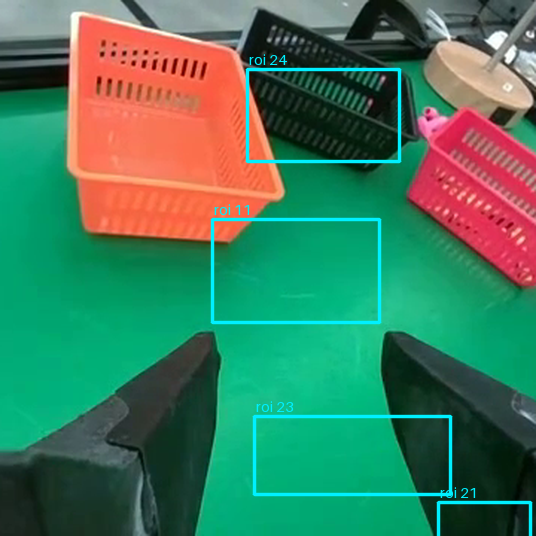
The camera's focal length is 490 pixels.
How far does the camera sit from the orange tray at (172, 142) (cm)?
35.3 centimeters
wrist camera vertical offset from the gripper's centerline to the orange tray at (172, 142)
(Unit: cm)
2.4 centimeters up
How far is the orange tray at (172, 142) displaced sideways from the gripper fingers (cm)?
7.2 centimeters left
